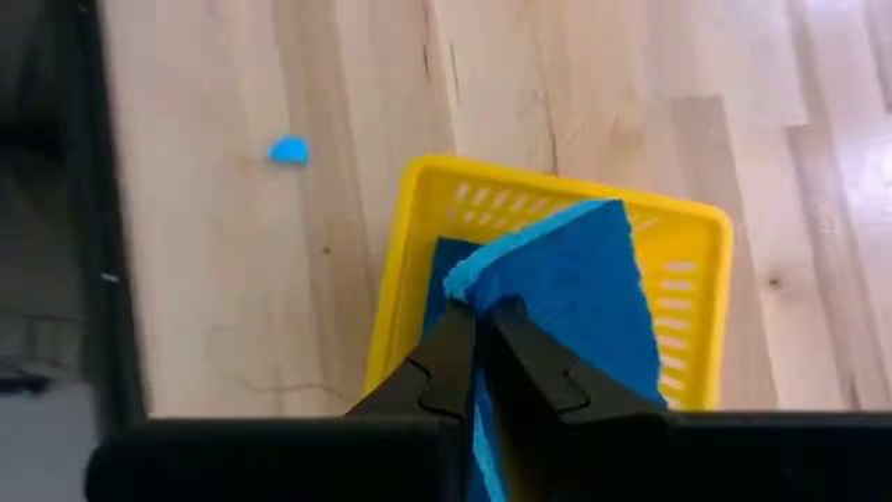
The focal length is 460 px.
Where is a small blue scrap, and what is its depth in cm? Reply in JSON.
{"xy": [289, 151], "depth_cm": 19.9}
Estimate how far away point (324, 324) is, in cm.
20.0
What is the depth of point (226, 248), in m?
0.20
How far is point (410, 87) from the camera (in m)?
0.21
